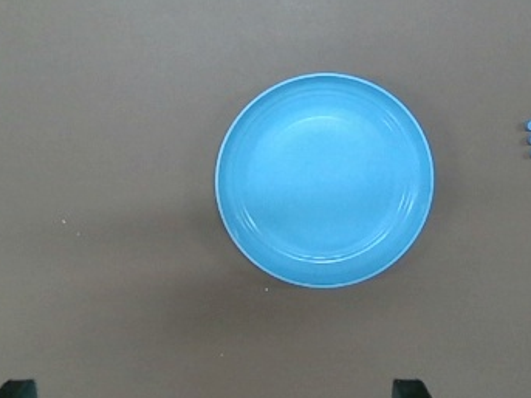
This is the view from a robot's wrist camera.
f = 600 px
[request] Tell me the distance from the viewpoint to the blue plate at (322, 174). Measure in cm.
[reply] Somewhere near 56.1 centimeters.
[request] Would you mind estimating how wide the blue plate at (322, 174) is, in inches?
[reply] Roughly 7.7 inches.
